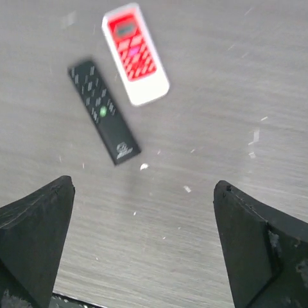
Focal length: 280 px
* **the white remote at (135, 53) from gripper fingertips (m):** 0.27
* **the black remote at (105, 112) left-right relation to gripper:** left
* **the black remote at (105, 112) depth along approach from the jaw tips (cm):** 20
